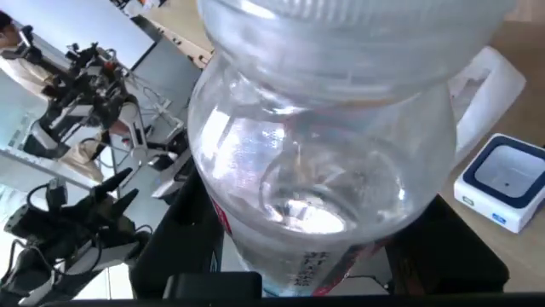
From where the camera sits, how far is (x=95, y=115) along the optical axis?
142.7 centimetres

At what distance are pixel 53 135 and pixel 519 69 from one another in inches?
67.18

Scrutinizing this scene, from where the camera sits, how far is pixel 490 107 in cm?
47.1

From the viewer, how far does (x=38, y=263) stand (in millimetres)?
477

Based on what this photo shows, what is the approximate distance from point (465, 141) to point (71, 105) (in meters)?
1.574

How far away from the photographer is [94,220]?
534 millimetres

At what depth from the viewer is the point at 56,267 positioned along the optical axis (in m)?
0.508

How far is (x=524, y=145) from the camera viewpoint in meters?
0.422

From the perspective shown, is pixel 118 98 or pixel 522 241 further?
pixel 118 98

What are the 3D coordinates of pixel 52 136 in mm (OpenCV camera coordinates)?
(-1055, -77, 1310)

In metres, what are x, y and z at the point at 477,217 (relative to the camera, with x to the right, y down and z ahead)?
(0.319, 0.103, 0.434)

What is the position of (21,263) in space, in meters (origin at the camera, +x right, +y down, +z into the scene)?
(-0.432, 0.192, 0.471)

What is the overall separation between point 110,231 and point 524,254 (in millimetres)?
699

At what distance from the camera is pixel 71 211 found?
20.36 inches

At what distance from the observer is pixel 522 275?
1.239ft

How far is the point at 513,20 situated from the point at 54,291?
1007mm

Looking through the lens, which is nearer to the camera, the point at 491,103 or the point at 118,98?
the point at 491,103

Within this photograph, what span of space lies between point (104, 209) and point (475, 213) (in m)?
0.680

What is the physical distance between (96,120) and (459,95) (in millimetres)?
1588

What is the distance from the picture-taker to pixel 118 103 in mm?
1480

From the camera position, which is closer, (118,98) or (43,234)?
(43,234)
